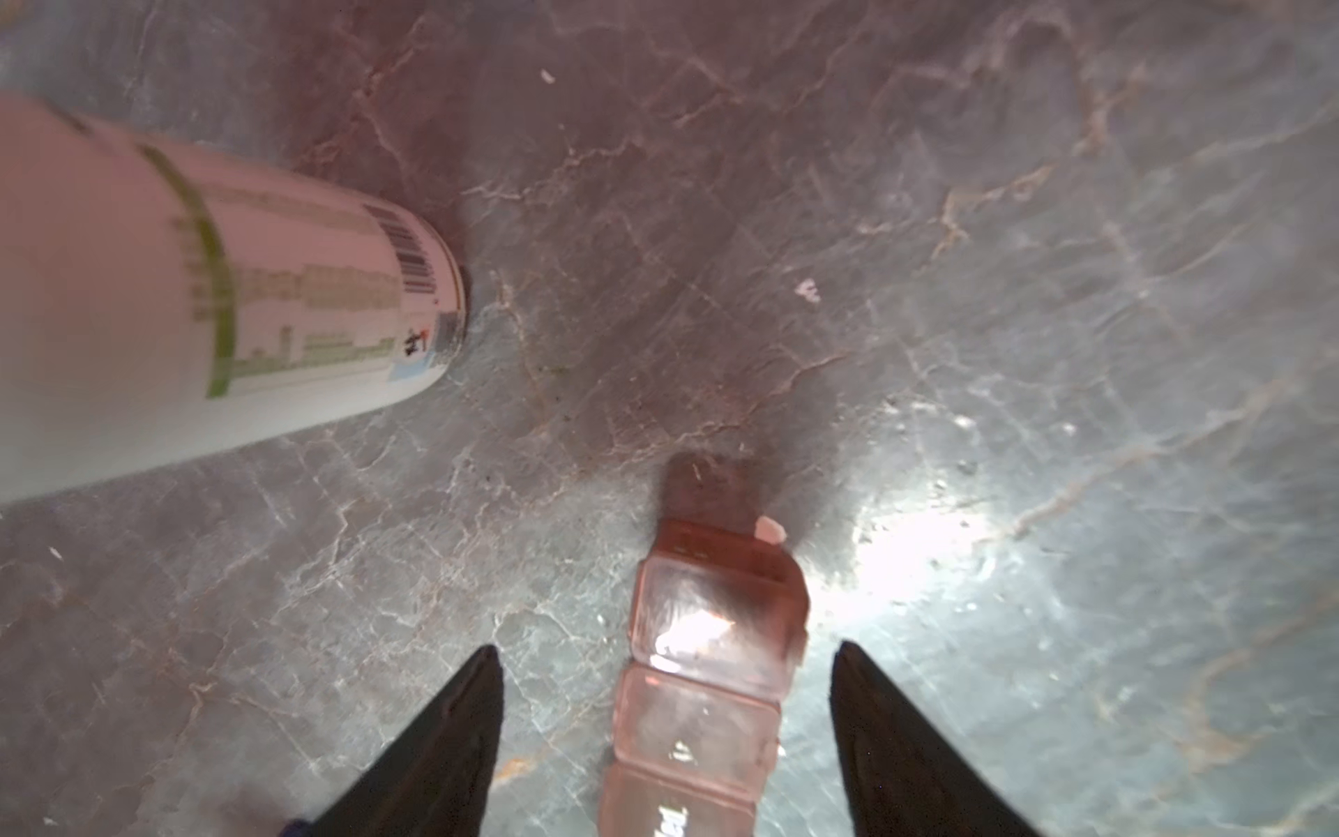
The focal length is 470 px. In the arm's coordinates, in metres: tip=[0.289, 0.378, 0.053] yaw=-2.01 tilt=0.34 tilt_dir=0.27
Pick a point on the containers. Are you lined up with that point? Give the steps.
Containers: pixel (709, 653)
Where the gripper would land: (671, 625)
Offset right in the image ≈ 0.009 m
Offset up in the image ≈ -0.006 m
Image right, in the arm's axes = (cos(yaw), sin(yaw)) = (cos(-2.01), sin(-2.01)) = (-0.425, -0.905)
Image up, in the arm's axes = (-sin(yaw), cos(yaw)) = (0.905, -0.425)
Move = offset right × image right + offset up × image up = 0.009 × (-0.425, -0.905) + (-0.006) × (0.905, -0.425) = (-0.009, -0.006) m
Goal = tip + move = (0.289, 0.378) + (-0.009, -0.006) = (0.280, 0.372) m
Distance to move = √((-0.009)² + (-0.006)²) = 0.011 m
Lined up (within 0.02 m)? 0.011 < 0.02, so yes
